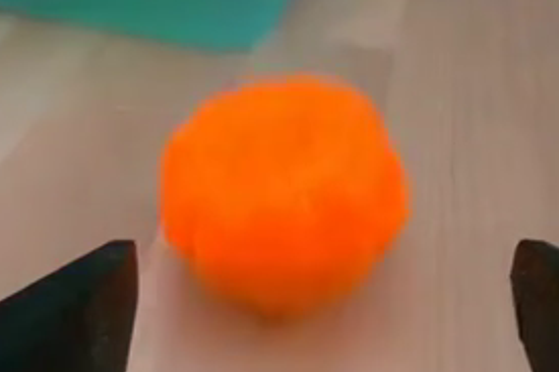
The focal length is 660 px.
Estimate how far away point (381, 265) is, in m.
0.153
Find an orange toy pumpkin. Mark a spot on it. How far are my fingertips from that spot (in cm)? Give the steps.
Where the fingertips would meet: pixel (321, 274), depth ≈ 11.0 cm
Orange toy pumpkin: pixel (283, 190), depth ≈ 11.9 cm
Ahead = object depth - fingertip depth = 11.9 - 11.0 = 0.9 cm
Right of the fingertips ≈ -0.6 cm
Down from the fingertips ≈ -1.3 cm
Distance = sqrt(ahead^2 + right^2 + down^2) = sqrt(0.9^2 + (-0.6)^2 + (-1.3)^2) = 1.7 cm
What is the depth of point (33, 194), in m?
0.166
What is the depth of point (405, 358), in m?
0.135
